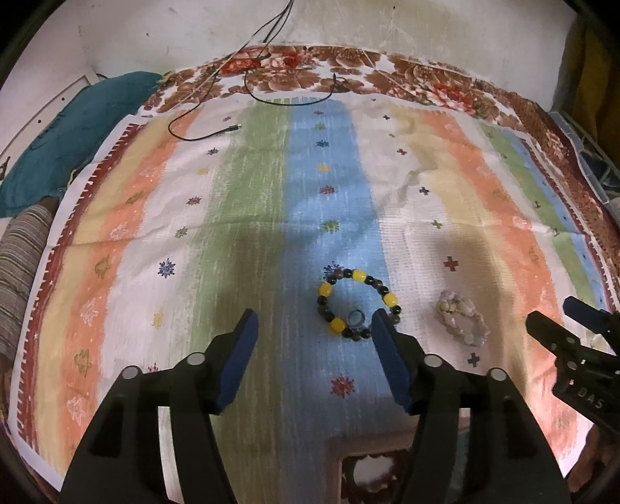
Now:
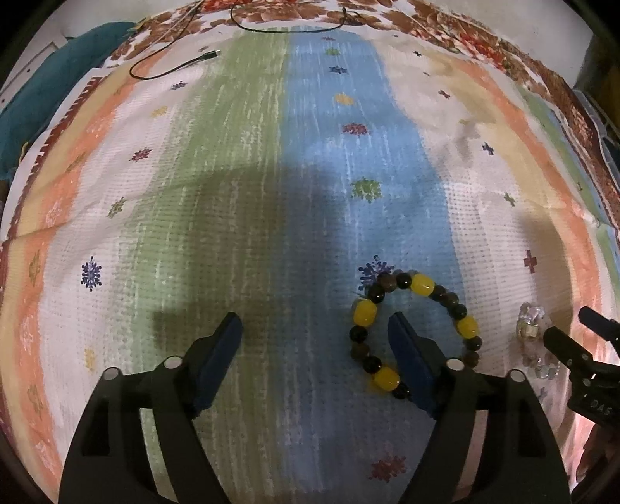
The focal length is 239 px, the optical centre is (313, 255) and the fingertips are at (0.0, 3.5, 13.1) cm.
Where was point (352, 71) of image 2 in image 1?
[332, 144]
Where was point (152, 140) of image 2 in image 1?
[201, 192]
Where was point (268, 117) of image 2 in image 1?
[275, 182]
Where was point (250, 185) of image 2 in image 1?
[266, 224]
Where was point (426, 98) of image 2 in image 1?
[384, 158]
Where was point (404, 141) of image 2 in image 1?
[358, 195]
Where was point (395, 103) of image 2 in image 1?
[360, 166]
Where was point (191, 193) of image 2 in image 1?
[233, 227]
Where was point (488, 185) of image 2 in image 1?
[417, 217]
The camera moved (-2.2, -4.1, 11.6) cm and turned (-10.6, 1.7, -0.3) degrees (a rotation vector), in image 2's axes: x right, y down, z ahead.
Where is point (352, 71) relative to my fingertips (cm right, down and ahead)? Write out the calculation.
Match in image 1: (332, 144)
Lens distortion: too large to triangulate
Depth ≈ 20.8 cm
Right of the camera ≈ 4.4 cm
Down from the camera ≈ -20.8 cm
From the fingertips = (right, down, depth) - fingertips = (4.4, -20.8, 20.8) - (0.0, 3.5, 13.1) = (4.4, -24.3, 7.7) cm
Between the fingers? no
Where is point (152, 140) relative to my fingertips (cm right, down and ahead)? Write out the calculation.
Match in image 1: (201, 192)
Lens distortion: too large to triangulate
Depth ≈ 15.9 cm
Right of the camera ≈ -14.4 cm
Down from the camera ≈ -10.3 cm
From the fingertips = (right, down, depth) - fingertips = (-14.4, -10.3, 15.9) - (0.0, 3.5, 13.1) = (-14.4, -13.8, 2.8) cm
Between the fingers? no
